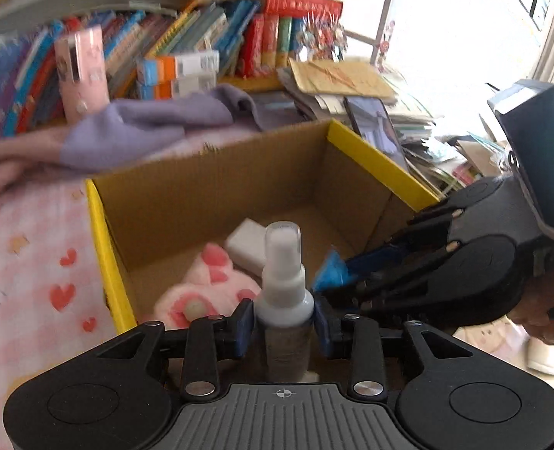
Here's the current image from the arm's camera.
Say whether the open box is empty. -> No, there are several things inside it, including a pink plush-looking item.
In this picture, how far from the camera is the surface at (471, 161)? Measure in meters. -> 0.394
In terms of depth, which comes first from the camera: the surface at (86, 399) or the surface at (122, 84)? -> surface at (86, 399)
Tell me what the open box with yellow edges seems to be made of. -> Cardboard, apparently.
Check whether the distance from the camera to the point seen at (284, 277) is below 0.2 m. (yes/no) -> yes
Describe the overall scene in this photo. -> A black gripper holds a white bottle-like object with a narrow top over an open box with yellow edges and a brown inside, which has a pink plush-looking item and other things in it. The box sits on a pale tablecloth with pink and red shapes. Behind it are a bunched purple-grey cloth, a row of books and some papers.
